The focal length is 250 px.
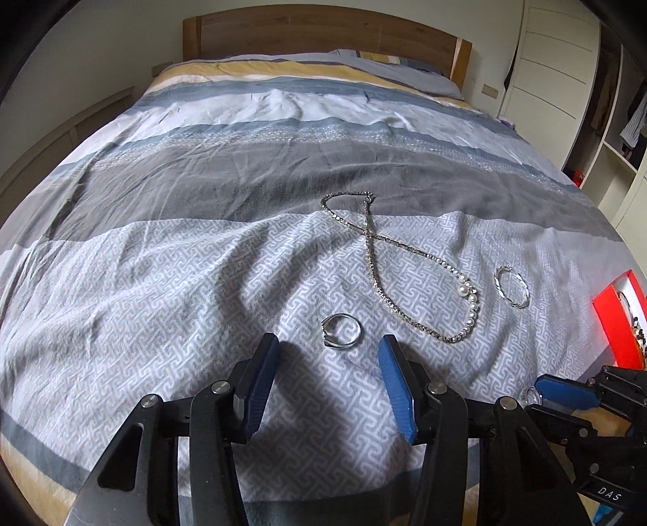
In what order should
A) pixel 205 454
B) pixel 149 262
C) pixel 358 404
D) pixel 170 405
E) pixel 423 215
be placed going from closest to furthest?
1. pixel 205 454
2. pixel 170 405
3. pixel 358 404
4. pixel 149 262
5. pixel 423 215

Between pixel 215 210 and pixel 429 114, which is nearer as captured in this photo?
pixel 215 210

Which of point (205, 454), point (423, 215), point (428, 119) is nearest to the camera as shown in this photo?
point (205, 454)

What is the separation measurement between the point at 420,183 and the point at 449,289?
0.462 ft

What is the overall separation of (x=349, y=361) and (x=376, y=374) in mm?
15

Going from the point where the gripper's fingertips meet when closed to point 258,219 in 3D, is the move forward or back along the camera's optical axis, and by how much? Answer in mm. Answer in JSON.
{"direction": "forward", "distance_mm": 44}

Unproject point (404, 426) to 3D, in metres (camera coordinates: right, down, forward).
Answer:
(0.025, 0.050, 0.069)

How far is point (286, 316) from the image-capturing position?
12.7cm

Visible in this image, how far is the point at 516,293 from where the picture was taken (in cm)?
15.7

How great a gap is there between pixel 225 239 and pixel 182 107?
566 millimetres

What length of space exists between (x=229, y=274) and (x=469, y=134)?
65.9cm

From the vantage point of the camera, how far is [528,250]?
0.655ft

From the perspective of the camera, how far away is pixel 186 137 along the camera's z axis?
0.28 m

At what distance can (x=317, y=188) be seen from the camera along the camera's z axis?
8.16 inches

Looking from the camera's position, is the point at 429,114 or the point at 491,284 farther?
the point at 429,114

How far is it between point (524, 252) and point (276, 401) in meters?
0.25

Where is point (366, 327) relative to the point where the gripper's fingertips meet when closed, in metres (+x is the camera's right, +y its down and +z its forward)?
(0.020, -0.007, -0.002)

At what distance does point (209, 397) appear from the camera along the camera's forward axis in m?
0.07

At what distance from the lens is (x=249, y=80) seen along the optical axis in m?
0.69

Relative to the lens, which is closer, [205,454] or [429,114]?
[205,454]

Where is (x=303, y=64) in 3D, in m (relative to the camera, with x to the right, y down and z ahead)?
(-0.121, -0.983, 0.846)

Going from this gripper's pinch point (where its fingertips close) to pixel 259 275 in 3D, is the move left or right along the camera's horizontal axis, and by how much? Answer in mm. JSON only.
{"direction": "left", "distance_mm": 40}

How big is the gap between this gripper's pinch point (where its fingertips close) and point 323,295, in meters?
0.03

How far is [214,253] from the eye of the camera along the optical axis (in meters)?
0.15

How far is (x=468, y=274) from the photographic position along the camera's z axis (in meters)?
0.16

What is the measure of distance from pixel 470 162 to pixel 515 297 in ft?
0.94

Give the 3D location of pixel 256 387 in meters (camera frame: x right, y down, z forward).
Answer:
(-0.026, 0.040, 0.080)
